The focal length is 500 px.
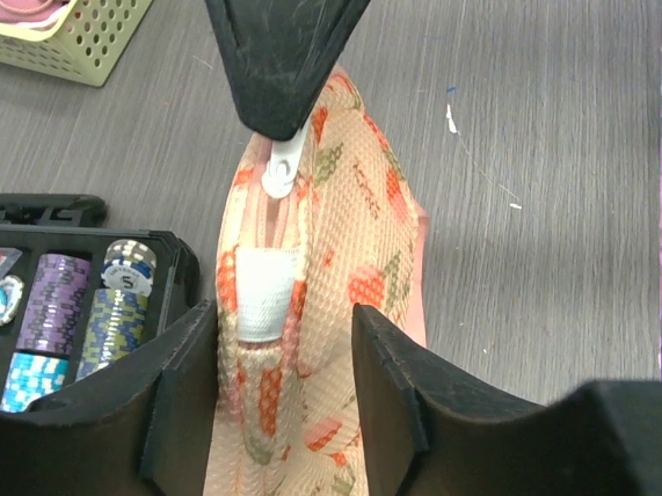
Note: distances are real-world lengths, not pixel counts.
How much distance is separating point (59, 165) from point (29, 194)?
42 mm

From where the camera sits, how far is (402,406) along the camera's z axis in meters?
0.08

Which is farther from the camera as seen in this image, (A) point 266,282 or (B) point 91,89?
(B) point 91,89

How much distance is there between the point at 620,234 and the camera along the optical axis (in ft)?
1.20

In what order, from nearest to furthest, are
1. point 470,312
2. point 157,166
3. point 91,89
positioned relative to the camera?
point 470,312
point 157,166
point 91,89

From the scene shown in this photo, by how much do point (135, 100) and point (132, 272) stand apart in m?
0.21

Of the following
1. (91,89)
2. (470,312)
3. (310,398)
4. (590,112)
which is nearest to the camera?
(310,398)

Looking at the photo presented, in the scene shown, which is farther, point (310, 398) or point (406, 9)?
point (406, 9)

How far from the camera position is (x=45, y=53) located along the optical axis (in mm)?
445

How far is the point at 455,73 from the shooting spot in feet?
1.41

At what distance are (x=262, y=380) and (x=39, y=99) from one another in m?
0.49

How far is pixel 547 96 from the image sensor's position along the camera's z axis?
41.1cm

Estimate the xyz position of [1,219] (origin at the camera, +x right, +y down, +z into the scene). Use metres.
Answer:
(-0.261, -0.023, 0.376)

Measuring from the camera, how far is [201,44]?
483mm

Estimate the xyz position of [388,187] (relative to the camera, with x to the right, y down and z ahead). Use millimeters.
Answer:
(22, -23, 193)

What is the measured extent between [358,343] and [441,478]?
7.0cm

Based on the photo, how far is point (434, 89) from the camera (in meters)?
0.43

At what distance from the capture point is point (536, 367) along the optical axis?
344mm

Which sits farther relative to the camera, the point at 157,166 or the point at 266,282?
the point at 157,166

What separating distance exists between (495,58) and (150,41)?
0.33 m

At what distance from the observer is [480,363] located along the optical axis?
13.76 inches

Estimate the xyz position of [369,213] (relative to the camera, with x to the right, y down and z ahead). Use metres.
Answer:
(0.013, -0.012, 0.172)

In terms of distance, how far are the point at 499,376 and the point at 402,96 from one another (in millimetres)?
236
